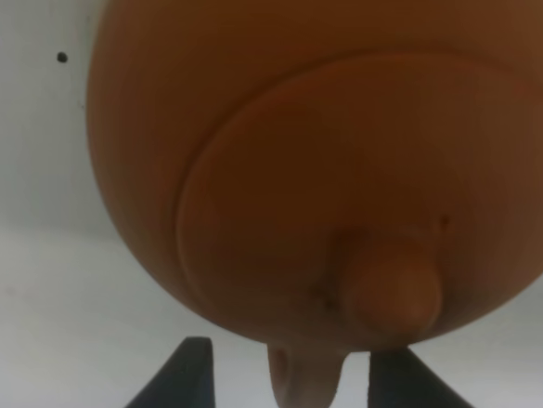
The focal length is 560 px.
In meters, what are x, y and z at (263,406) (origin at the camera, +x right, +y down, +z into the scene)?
(-0.004, 0.087, 0.244)

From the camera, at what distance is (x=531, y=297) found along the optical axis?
0.678ft

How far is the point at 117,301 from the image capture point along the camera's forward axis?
19.7cm

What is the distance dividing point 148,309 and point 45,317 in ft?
0.121

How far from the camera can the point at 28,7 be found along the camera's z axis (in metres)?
0.131

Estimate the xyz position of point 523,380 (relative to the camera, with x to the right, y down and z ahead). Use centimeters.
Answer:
(10.7, 7.5, 24.2)

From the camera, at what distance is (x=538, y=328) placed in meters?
0.218

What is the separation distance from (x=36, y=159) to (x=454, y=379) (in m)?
0.187

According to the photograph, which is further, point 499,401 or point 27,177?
point 499,401

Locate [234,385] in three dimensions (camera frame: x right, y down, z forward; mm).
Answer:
(-15, 75, 234)

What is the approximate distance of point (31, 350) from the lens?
215 millimetres

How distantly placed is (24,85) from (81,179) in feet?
0.100

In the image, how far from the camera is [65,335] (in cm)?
20.9

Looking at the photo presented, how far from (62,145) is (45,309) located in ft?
0.238

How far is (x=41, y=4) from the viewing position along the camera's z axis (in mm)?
130

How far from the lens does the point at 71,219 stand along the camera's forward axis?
17.2cm

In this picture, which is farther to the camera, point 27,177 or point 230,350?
point 230,350

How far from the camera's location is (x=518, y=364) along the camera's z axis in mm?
234

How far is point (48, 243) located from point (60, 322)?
39 mm

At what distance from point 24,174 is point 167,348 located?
0.293 feet
